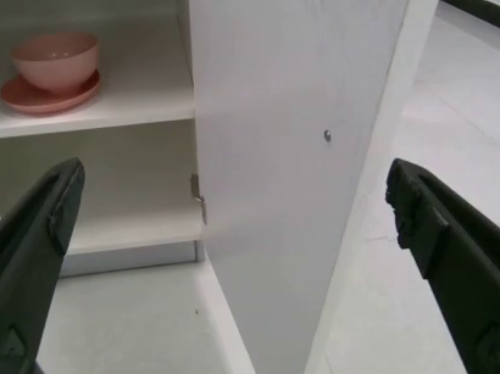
### Grasp planning: width of the pink bowl at x=45, y=68? Tell me briefly.
The true width of the pink bowl at x=45, y=68 is 0.127m.

### distance the pink plate at x=34, y=101 and the pink bowl at x=45, y=68
Use a full sentence.
In the real scene, the pink plate at x=34, y=101 and the pink bowl at x=45, y=68 are separated by 0.059m, point to point.

